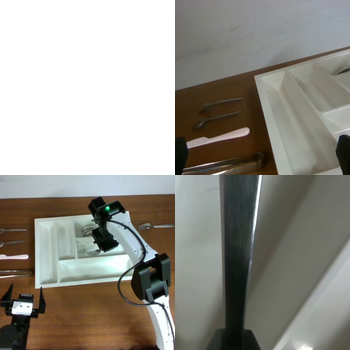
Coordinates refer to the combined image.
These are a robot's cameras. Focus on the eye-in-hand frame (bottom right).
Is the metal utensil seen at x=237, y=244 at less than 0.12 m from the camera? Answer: yes
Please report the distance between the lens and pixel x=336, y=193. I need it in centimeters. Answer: around 12.8 cm
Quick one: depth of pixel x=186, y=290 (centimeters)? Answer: around 14.9 cm
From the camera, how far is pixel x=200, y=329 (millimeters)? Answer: around 163 mm
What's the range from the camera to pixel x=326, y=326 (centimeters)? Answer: around 17.4 cm
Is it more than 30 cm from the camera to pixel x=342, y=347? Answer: no
